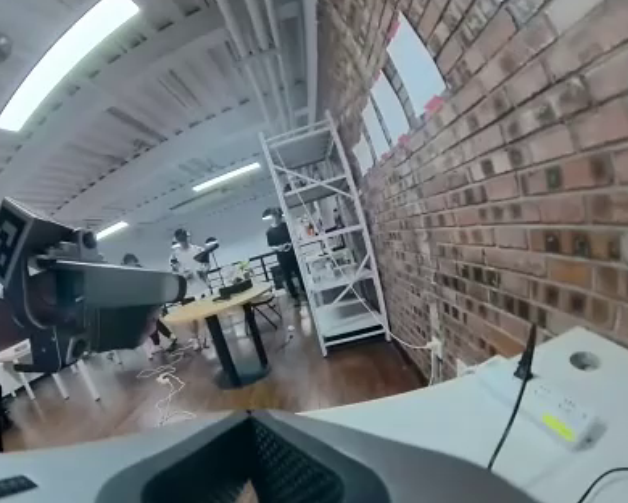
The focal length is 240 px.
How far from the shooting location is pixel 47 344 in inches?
4.42

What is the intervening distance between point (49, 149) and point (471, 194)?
3039mm

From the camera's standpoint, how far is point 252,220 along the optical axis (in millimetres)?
4343

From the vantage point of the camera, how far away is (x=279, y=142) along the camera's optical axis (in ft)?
6.437

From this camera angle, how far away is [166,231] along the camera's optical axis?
410.5 cm

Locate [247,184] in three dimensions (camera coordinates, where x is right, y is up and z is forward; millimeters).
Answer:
(-1148, 1216, 4189)

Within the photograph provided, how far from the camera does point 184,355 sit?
8.633 feet

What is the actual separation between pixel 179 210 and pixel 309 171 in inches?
107.49

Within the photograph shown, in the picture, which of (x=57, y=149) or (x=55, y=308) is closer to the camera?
(x=55, y=308)

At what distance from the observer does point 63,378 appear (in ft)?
7.044

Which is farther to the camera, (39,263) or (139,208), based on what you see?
(139,208)

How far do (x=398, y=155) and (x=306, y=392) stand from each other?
154.8 cm

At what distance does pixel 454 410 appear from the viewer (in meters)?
0.307

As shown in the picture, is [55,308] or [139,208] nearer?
[55,308]

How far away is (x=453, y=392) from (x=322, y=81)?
7.288ft

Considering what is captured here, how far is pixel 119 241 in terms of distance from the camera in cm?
392.4

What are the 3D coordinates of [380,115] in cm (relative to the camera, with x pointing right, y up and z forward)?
(33.6, 64.6, 112.9)
